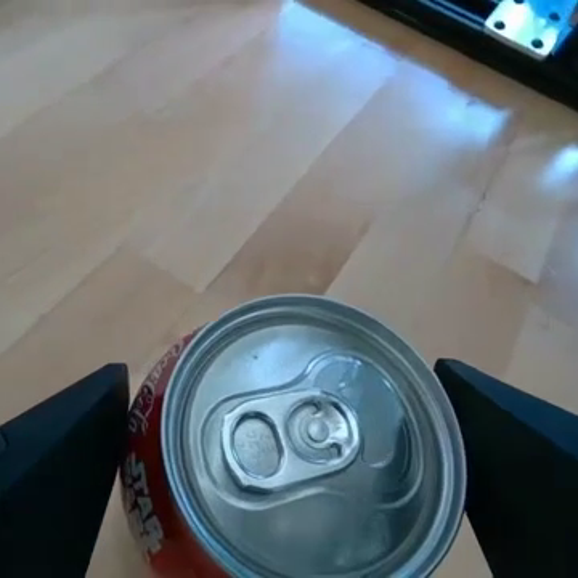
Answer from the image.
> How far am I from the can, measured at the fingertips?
2.8 cm
